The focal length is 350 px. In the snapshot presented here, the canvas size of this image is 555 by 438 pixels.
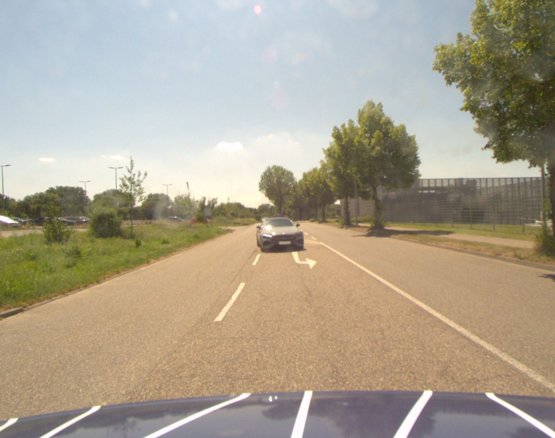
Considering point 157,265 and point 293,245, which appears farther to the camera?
point 293,245

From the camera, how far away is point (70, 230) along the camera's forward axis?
1565 cm

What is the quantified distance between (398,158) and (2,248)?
20.4 m

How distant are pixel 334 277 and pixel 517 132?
6264 mm

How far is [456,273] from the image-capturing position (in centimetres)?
860

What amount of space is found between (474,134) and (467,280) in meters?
4.78

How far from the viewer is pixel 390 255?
12420 mm

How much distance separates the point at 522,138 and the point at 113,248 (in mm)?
15582

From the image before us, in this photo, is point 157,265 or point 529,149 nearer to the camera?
point 529,149

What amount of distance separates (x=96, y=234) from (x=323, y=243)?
11975 millimetres

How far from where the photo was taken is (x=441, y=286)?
7.34 m

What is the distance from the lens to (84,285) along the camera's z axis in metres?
8.98

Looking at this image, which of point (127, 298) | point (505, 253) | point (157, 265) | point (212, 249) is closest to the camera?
point (127, 298)

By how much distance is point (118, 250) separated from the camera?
1528 cm

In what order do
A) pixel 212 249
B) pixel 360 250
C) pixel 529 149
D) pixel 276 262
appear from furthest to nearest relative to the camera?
pixel 212 249
pixel 360 250
pixel 276 262
pixel 529 149

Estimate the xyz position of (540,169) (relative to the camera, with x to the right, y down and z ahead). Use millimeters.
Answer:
(7777, -1462, 9695)

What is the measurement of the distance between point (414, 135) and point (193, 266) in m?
18.0

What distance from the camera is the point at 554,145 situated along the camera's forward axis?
905 centimetres

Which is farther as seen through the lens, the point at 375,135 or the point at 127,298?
the point at 375,135

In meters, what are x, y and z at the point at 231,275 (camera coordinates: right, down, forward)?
(-1.23, 1.60, 10.21)

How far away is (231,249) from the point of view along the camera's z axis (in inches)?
716

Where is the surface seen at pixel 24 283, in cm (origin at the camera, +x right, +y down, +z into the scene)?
(-584, 150, 886)

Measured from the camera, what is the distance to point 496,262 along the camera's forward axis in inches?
365
